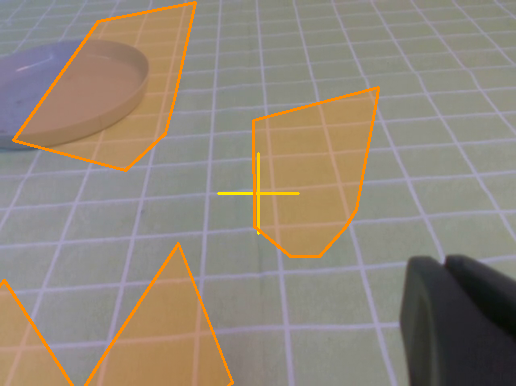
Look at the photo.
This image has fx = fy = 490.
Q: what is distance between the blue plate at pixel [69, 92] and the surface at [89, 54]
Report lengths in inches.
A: 3.2 inches.
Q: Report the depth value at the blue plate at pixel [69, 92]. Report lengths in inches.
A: 20.1 inches.
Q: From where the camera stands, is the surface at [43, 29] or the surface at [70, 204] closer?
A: The surface at [70, 204].
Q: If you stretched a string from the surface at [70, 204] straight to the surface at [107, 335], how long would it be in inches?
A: 5.2 inches.
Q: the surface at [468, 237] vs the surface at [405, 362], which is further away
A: The surface at [468, 237].
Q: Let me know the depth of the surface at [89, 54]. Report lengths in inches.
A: 22.4 inches.
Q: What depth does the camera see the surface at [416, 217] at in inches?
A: 13.1 inches.
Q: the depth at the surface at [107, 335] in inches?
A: 11.0 inches.
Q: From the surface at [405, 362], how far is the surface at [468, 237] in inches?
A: 4.2 inches.
